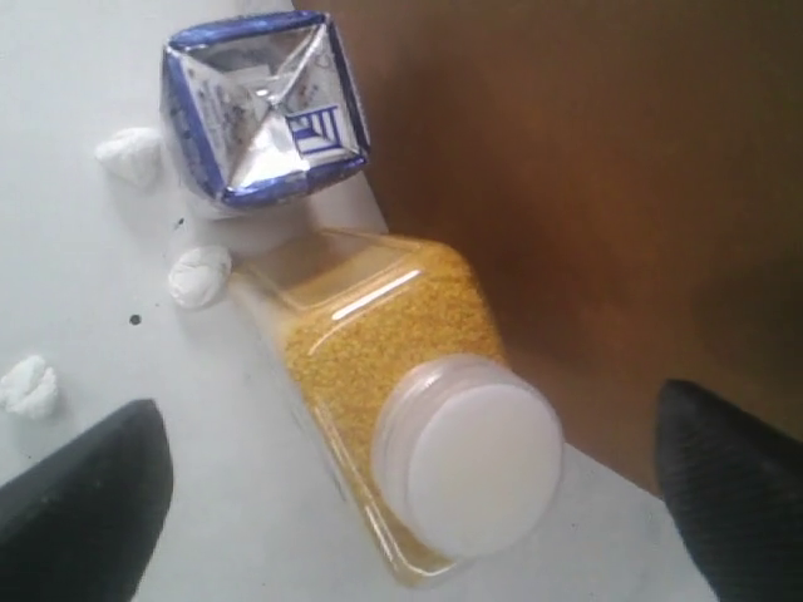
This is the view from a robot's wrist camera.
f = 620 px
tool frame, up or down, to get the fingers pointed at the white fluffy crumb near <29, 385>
down
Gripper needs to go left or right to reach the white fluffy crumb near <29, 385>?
left
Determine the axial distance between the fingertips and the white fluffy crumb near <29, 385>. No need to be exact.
about 10 cm
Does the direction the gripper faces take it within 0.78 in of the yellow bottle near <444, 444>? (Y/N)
Y
